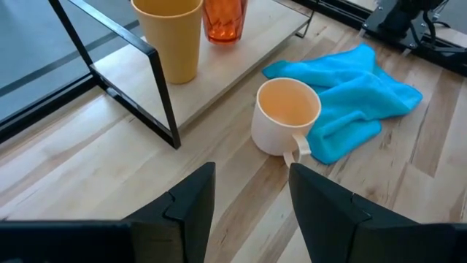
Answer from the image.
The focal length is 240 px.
**Question:** Is the cup @ (287, 107) beyond where the jaws end up after a 20 in advance along their pointing direction? Return a boolean.
**Answer:** false

**Question:** Is the gripper lined up with the cup @ (287, 107) to within 1 in? Return a boolean.
**Answer:** false

**Question:** How far apart sideways are the gripper tips and the blue cloth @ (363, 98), and in what direction? Use inches.
**Answer:** right 8.5

**Question:** The blue cloth is how far from the camera? Use inches. Just the number.
**Answer:** 16.3

